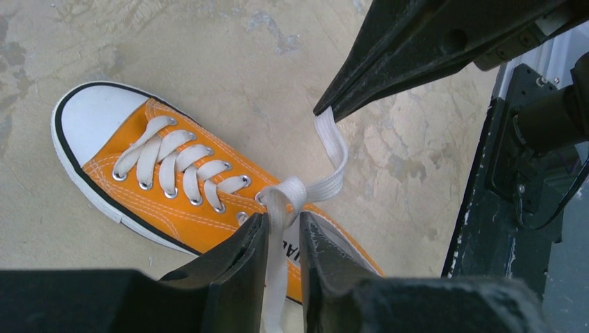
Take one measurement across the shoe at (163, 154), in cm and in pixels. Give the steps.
Real size ~ 8.7 cm
Edges: (115, 221), (190, 117)
Size in pixels = sqrt((190 - 115)**2 + (221 - 117)**2) = 128 px
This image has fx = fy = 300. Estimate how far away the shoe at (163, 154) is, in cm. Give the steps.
Distance from the camera = focal length * real size / size in pixels = 300 * 8.7 / 128 = 20.4 cm
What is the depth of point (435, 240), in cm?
29.7
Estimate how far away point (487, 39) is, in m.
0.092
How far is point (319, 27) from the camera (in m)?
0.321
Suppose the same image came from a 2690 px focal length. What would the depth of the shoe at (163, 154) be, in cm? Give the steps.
Distance from the camera = focal length * real size / size in pixels = 2690 * 8.7 / 128 = 182.8 cm
